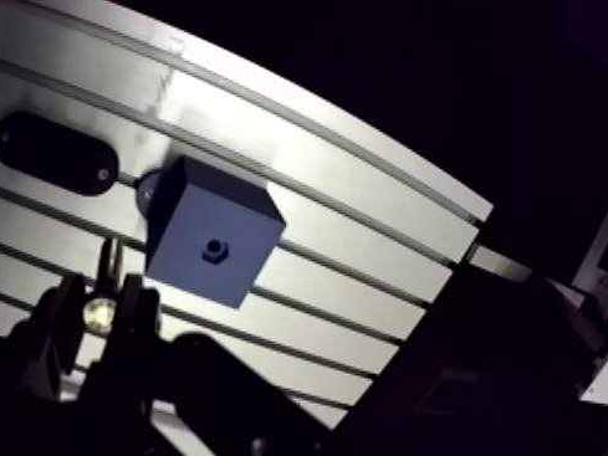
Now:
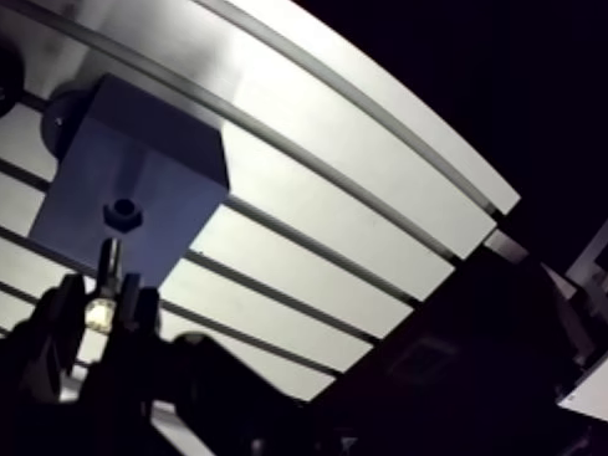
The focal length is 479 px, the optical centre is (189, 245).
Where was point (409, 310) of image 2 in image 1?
[423, 311]
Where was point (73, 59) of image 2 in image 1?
[157, 146]
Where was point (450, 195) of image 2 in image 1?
[439, 214]
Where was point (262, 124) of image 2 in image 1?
[295, 181]
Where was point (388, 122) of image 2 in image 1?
[384, 166]
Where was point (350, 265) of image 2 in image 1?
[371, 281]
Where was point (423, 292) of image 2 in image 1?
[431, 295]
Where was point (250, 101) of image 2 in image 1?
[284, 166]
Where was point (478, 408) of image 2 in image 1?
[508, 429]
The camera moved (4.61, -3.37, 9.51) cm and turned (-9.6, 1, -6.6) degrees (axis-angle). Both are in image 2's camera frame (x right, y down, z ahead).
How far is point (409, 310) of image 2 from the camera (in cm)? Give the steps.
Match in image 1: (423, 311)
Lens distortion: too large to triangulate
Depth by eye: about 36.1 cm
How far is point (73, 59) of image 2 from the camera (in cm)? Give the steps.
Match in image 1: (157, 146)
Lens distortion: too large to triangulate
Depth by eye: about 24.7 cm
